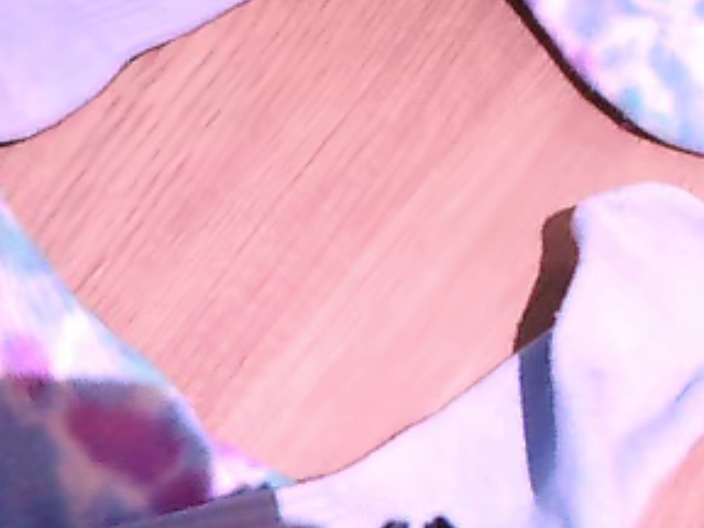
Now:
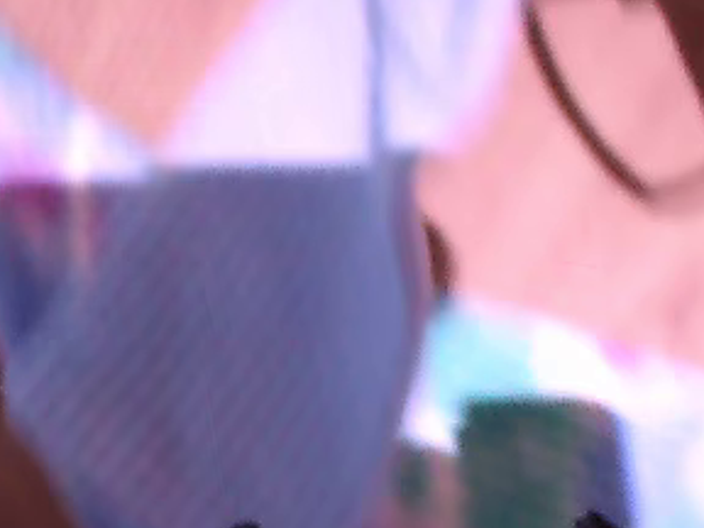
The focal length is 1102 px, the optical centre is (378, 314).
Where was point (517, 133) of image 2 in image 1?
[428, 364]
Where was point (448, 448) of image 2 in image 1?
out of view
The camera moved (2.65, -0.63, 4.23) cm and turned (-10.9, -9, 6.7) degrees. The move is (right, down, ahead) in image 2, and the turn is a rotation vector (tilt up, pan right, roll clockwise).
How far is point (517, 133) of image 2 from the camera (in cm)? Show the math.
Match in image 1: (428, 364)
Lens distortion: small
With the camera's turn undone = (428, 364) rotated by (10.9, 9, -6.7) degrees = (599, 135)
Shift in x = 599 − 517 = 82 px
Pixels from centre = 599 − 378 = 221 px
Depth = (focal length × move right − pixels from centre × move ahead) / shift = (1102 × 2.65 − 221 × 4.23) / 82 = (2920.3 − 934.83) / 82 = 1985.47 / 82 = 24.2 cm
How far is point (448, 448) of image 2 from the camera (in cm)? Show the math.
Match in image 1: out of view, so can't triangulate
Estimated depth ≈ 22.0 cm
